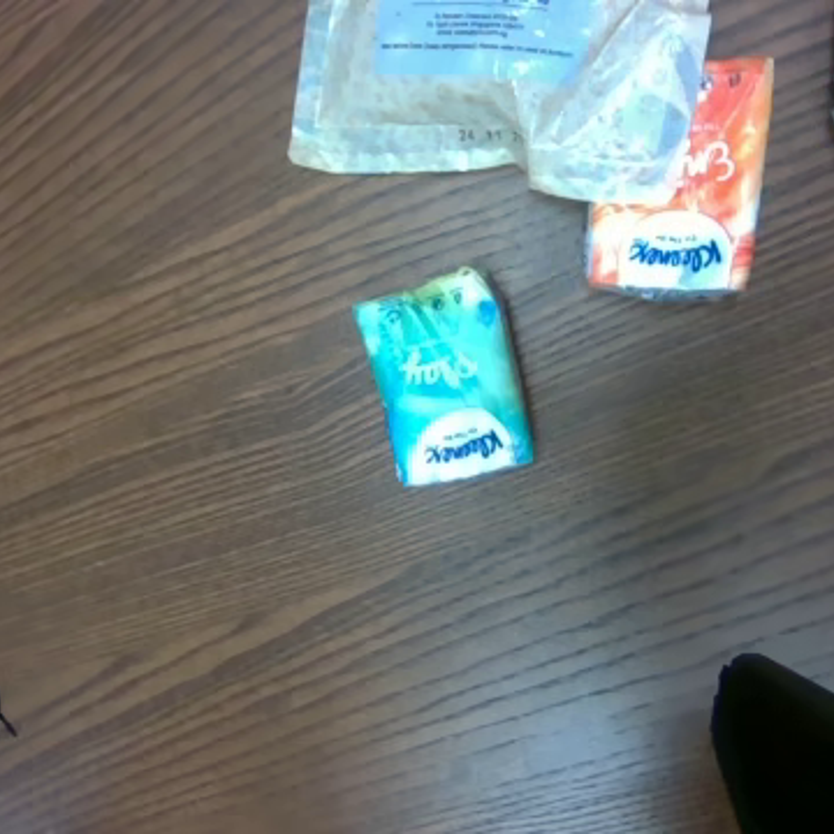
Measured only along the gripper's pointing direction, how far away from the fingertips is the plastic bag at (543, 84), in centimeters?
Something like 20.1 centimeters.
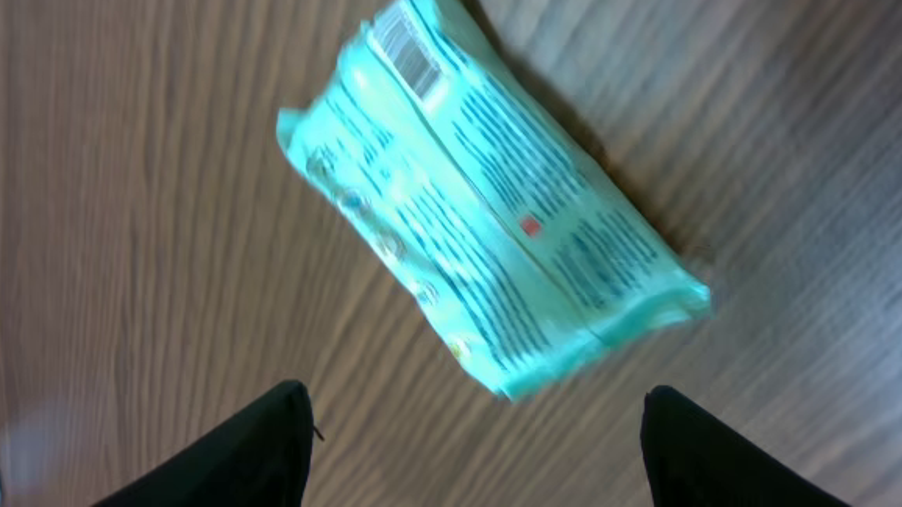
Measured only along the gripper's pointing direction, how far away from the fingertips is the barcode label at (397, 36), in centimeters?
Something like 7.6 centimeters.
